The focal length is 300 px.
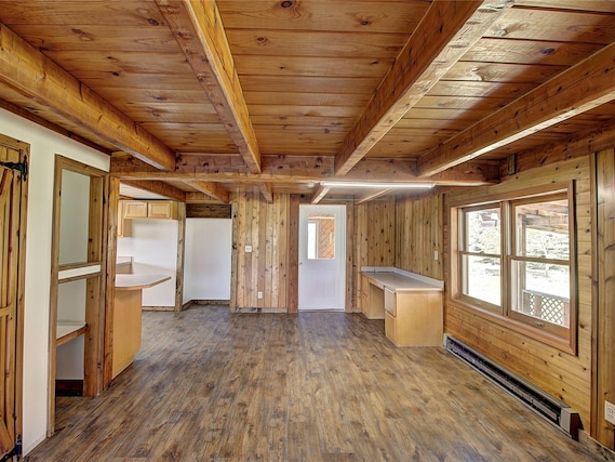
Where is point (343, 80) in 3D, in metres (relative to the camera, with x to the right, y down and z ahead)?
(0.17, -0.72, 1.43)

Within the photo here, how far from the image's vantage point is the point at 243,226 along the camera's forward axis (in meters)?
5.58

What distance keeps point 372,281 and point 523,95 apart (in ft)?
12.4

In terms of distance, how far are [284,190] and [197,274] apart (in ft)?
8.88

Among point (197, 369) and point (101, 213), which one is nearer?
point (101, 213)

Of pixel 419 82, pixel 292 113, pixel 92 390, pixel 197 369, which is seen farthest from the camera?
pixel 197 369

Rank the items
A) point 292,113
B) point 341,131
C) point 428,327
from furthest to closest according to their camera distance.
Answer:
point 428,327, point 341,131, point 292,113

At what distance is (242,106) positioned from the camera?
1596 mm

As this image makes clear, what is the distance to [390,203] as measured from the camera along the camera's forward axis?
18.6 feet

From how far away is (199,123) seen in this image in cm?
199

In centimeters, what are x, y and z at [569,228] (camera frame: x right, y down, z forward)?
(206, -2, 238)

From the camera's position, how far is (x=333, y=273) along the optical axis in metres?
5.76

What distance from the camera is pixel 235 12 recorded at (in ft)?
3.28

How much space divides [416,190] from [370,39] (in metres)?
3.88

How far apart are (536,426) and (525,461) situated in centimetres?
51

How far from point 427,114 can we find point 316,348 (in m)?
3.08

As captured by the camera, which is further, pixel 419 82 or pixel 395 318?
pixel 395 318

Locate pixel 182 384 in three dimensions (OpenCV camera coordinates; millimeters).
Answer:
(-1230, 1501, 2857)

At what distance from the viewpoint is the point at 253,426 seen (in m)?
2.26

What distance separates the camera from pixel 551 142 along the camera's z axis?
246cm

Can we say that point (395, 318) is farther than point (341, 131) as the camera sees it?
Yes

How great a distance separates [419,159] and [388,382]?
2231 mm

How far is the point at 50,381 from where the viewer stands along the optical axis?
2110 millimetres
